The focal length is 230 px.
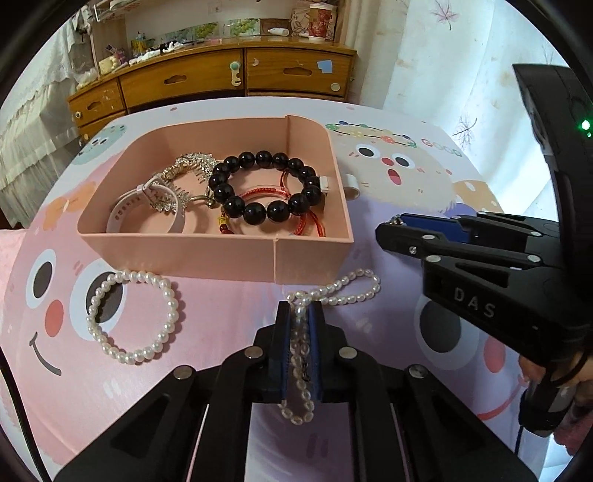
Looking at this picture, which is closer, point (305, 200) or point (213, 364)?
point (213, 364)

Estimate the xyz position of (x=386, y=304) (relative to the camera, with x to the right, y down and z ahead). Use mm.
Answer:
(59, 34, 138)

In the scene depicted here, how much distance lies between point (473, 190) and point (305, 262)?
26.9cm

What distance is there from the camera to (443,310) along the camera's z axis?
13.7cm

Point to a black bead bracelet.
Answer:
[265,187]

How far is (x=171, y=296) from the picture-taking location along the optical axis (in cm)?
12.6

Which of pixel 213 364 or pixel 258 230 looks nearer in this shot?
pixel 213 364

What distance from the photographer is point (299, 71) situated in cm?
55.7

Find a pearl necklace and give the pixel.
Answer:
[334,291]

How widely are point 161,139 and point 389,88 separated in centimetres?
43.6

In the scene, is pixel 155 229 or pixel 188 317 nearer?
pixel 188 317

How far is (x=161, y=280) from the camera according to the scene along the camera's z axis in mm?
128

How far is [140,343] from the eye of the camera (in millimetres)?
110

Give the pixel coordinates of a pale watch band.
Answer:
[145,213]

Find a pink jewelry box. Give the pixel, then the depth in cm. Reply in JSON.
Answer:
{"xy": [208, 256], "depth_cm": 11.5}

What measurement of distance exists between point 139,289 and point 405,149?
12.60 inches

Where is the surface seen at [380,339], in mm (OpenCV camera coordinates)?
(52, 53, 125)

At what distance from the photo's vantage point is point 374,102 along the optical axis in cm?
46.2

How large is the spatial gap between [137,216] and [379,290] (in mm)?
195

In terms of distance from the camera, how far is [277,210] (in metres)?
0.14

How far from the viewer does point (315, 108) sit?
0.29 meters
